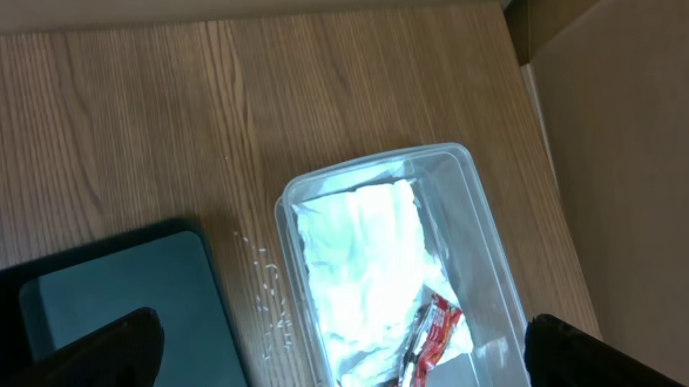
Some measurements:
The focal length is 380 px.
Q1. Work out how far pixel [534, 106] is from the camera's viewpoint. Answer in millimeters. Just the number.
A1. 544

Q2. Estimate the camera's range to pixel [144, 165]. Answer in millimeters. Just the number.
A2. 397

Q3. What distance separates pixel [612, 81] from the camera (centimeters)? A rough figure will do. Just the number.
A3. 43

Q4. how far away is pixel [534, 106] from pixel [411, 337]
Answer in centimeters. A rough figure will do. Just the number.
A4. 38

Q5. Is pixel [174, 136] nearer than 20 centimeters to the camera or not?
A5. no

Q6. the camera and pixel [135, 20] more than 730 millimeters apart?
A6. no

